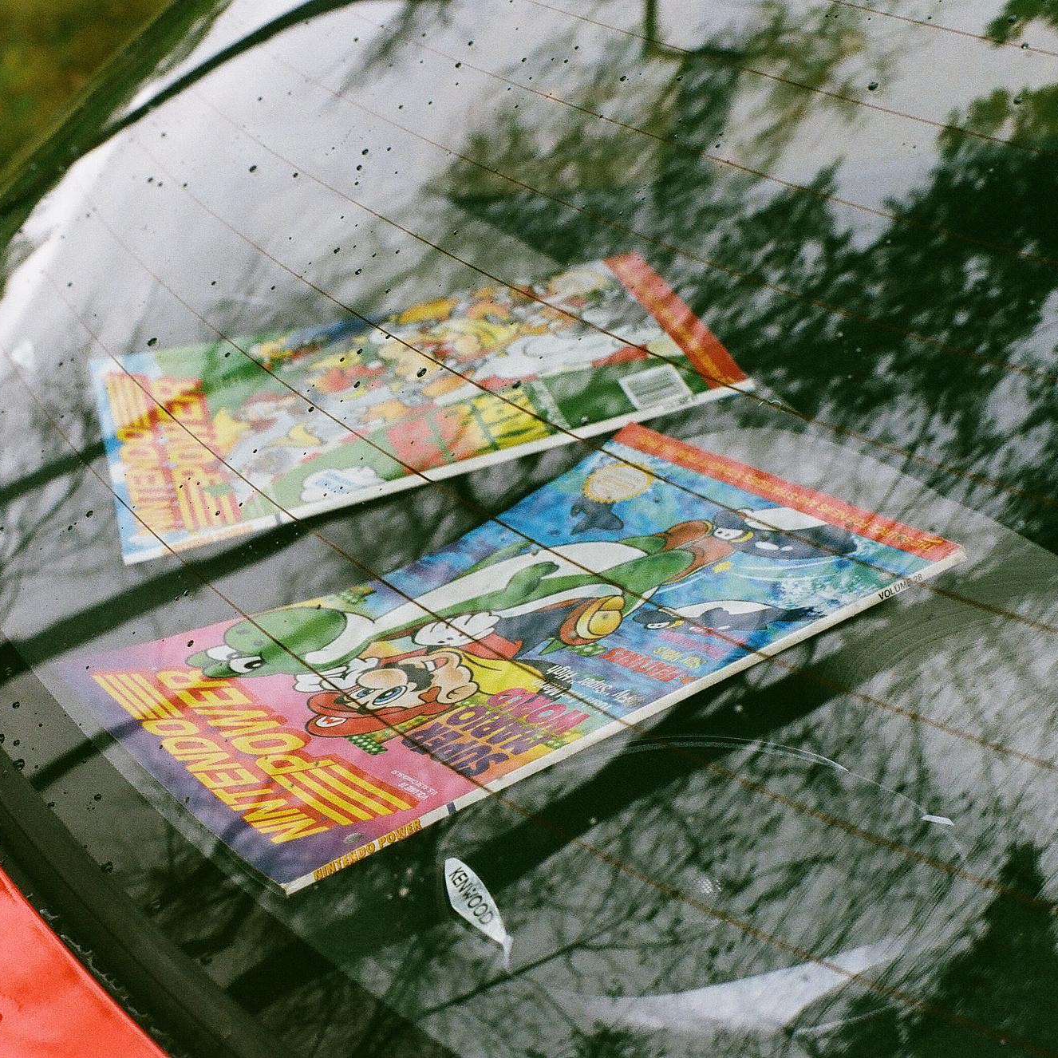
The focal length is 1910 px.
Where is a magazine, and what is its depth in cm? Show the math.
Pixel: (491, 649)
Edges: (146, 771), (931, 534)
Size in the image = sqrt((931 - 146)**2 + (771 - 534)**2) = 820 px
True size ~ 24.5 cm
Depth = focal length * true size / size in the image = 1910 * 24.5 / 820 = 57.1 cm
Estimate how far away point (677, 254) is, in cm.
60.9
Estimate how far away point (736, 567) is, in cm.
56.2
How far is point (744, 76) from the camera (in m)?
0.606
